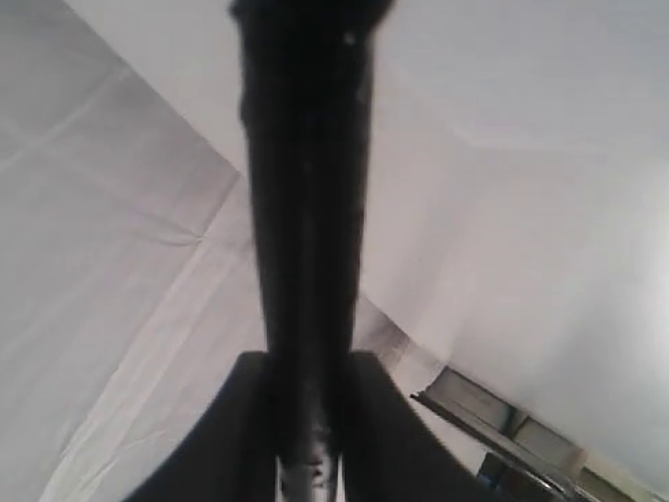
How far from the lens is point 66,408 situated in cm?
56.0

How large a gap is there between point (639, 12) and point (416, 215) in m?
0.189

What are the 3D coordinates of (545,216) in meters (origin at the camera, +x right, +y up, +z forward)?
(0.064, 0.011, 0.210)

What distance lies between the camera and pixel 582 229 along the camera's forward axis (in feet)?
0.662

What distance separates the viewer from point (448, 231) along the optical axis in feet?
0.958

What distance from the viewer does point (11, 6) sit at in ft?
1.257

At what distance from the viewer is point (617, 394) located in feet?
1.307

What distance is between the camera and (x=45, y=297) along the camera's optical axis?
0.495m

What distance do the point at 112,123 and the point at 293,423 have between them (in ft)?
1.358

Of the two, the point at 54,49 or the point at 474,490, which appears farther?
the point at 54,49

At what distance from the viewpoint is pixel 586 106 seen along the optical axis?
14.2 cm

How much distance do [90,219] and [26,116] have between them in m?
0.099

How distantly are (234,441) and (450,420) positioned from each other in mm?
880

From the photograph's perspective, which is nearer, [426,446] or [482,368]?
[426,446]

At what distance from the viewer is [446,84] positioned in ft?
0.557

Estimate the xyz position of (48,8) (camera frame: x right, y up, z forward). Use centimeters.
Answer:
(-17.6, 14.9, 40.3)

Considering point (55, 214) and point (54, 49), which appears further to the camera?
point (55, 214)

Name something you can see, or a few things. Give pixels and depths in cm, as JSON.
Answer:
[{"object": "brush", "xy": [307, 197], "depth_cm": 9.2}]
